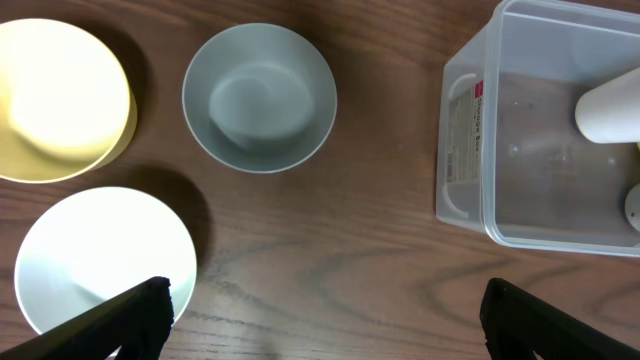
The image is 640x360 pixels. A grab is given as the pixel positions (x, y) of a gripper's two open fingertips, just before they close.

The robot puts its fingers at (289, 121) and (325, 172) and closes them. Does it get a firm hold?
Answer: Yes

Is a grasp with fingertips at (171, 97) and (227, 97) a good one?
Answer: Yes

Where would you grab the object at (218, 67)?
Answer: [[177, 112], [218, 110]]

